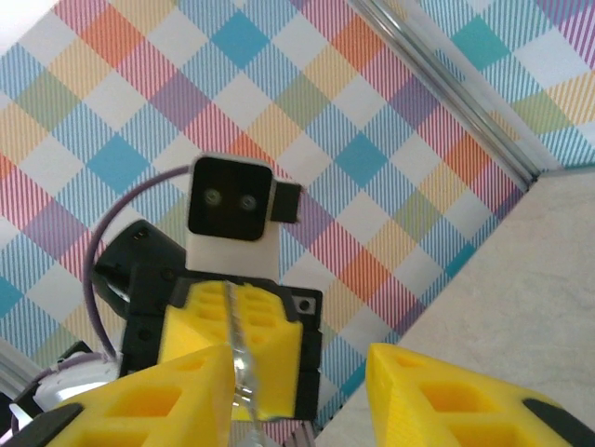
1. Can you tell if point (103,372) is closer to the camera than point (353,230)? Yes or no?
Yes.
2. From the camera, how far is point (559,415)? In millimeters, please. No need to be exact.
60
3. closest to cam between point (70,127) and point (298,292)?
point (298,292)
